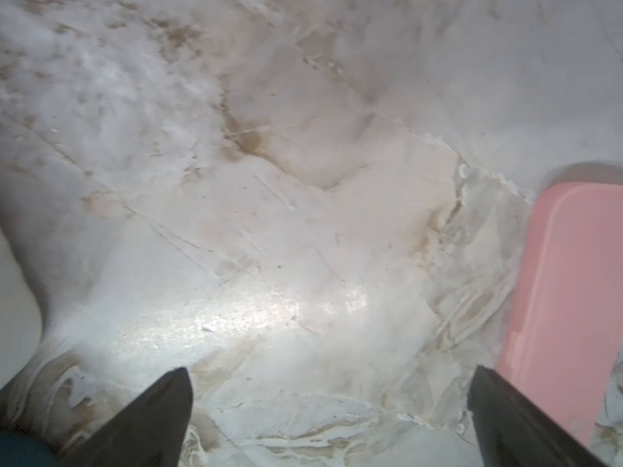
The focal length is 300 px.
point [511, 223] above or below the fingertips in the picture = above
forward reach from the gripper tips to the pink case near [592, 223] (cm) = 10
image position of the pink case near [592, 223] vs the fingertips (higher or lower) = higher
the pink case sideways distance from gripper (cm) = right 16
